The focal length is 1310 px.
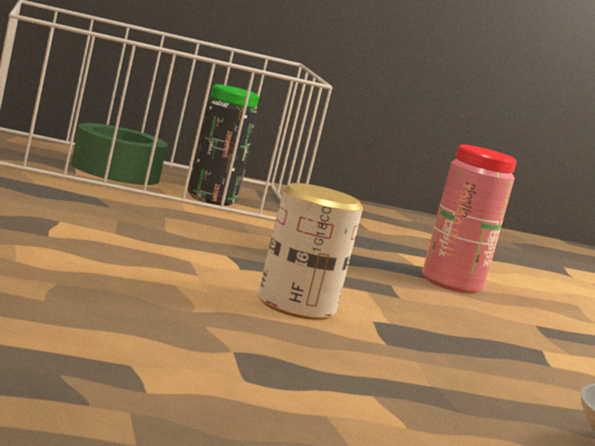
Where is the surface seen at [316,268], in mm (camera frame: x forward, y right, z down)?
(1169, 17, 41)

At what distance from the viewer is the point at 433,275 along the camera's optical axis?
144.0cm

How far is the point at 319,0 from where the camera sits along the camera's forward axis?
5.852 ft

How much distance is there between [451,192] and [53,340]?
0.591m

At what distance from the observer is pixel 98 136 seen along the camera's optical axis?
157.3 cm

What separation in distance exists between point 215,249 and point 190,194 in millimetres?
244

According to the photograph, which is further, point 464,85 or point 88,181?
point 464,85

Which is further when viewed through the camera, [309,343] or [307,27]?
[307,27]

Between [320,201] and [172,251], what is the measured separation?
8.40 inches

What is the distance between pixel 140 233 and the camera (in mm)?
1353

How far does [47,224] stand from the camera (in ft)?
4.251

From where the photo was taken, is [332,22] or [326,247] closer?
[326,247]

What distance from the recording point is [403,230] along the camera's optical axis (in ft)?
5.627

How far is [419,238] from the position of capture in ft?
5.547

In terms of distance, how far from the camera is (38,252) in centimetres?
118.6

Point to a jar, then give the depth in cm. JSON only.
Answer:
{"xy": [222, 145], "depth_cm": 156.3}

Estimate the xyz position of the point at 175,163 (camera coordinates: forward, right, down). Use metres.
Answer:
(1.761, -0.164, -0.079)

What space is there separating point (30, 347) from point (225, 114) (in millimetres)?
667
